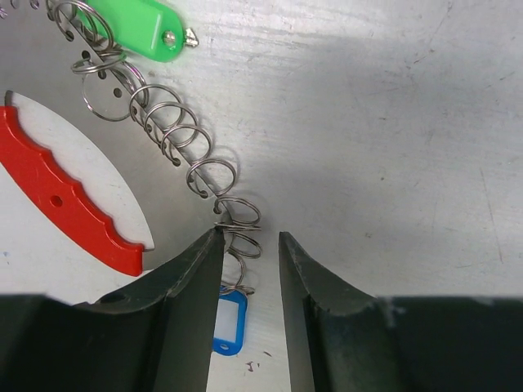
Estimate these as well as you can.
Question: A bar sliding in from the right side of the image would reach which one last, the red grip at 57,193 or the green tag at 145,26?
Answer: The red grip.

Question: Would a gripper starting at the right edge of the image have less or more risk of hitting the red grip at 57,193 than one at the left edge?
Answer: Less.

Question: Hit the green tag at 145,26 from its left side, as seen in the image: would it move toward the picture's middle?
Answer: Yes.

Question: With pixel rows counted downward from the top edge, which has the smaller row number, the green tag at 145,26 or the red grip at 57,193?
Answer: The green tag.

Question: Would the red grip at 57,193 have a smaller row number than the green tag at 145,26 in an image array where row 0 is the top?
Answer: No.

